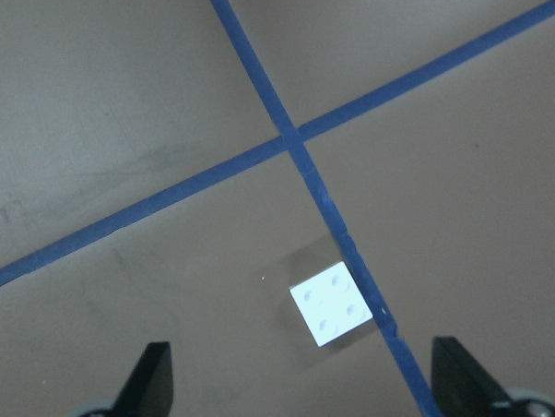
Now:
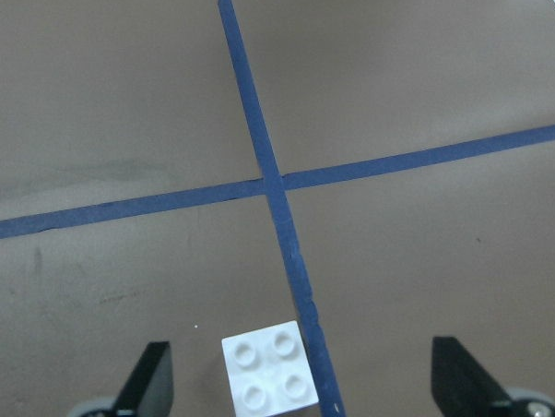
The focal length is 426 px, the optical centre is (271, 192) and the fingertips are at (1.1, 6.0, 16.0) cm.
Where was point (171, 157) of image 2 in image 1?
[194, 136]
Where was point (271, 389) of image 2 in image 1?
[337, 319]
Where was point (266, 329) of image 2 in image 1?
[322, 274]
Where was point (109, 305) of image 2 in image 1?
[191, 279]
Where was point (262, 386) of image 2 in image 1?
[329, 318]
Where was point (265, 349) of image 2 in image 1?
[325, 290]
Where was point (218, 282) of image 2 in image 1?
[269, 240]
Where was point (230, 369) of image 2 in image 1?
[303, 311]
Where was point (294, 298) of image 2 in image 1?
[334, 237]
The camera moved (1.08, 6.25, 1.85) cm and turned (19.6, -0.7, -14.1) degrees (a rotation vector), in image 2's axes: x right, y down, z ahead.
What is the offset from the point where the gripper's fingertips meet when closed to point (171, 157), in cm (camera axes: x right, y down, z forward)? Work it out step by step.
Match in image 1: (194, 136)
Lens distortion: small
With the camera's turn undone = (194, 136) rotated by (-19.6, 0.7, 14.1) degrees = (197, 265)
Parallax in y = 265 - 157 = 108 px
Pixels from centre = 265 - 192 = 73 px
Depth = (focal length * move down - pixels from centre * move ahead) / parallax = (426 * 6.25 - 73 * 1.85) / 108 = (2662.5 - 135.05) / 108 = 2527.45 / 108 = 23.4 cm
Right of the camera = (x - centre x) * depth / focal length = (171 - 271) * 23.4 / 426 = -5.5 cm
Down from the camera = (y - centre y) * depth / focal length = (157 - 192) * 23.4 / 426 = -1.9 cm
From the fingertips = (right, down, depth) - fingertips = (-5.5, -1.9, 23.4) - (1.1, 6.0, 16.0) = (-6.6, -7.9, 7.4) cm
Is that point where the fingertips would close? no
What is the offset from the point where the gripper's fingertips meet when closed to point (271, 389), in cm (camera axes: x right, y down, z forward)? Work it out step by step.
Match in image 1: (337, 319)
Lens distortion: small
With the camera's turn undone = (337, 319) rotated by (-19.6, 0.7, 14.1) degrees = (296, 519)
Parallax in y = 519 - 389 = 130 px
Pixels from centre = 519 - 192 = 327 px
Depth = (focal length * move down - pixels from centre * move ahead) / parallax = (426 * 6.25 - 327 * 1.85) / 130 = (2662.5 - 604.95) / 130 = 2057.55 / 130 = 15.8 cm
Right of the camera = (x - centre x) * depth / focal length = (271 - 271) * 15.8 / 426 = 0.0 cm
Down from the camera = (y - centre y) * depth / focal length = (389 - 192) * 15.8 / 426 = 7.3 cm
From the fingertips = (right, down, depth) - fingertips = (0.0, 7.3, 15.8) - (1.1, 6.0, 16.0) = (-1.1, 1.3, -0.2) cm
Is that point where the fingertips would close? maybe
